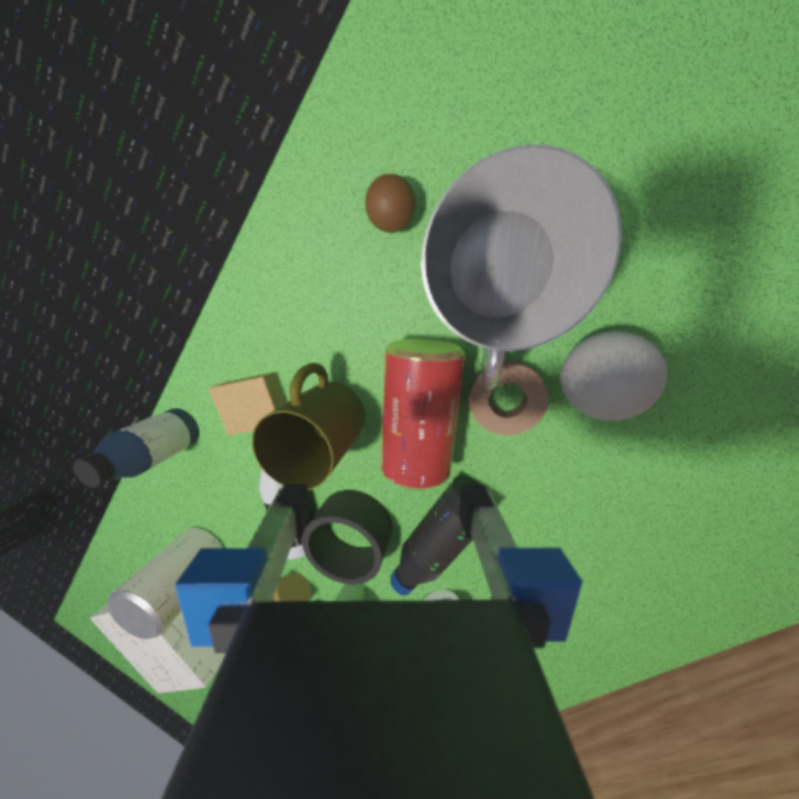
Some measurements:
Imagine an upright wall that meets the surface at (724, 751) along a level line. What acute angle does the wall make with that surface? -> approx. 0 deg
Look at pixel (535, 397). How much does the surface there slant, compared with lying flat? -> approx. 0 deg
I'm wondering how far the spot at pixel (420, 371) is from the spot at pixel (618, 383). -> approx. 13.3cm
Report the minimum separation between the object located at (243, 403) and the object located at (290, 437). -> approx. 1.7cm
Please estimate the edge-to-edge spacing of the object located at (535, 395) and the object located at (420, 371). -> approx. 1.1cm
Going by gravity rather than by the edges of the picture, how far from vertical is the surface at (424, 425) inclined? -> approx. 75 deg
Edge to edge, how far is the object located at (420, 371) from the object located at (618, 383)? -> approx. 7.6cm
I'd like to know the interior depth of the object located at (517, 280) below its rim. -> approx. 11.3cm
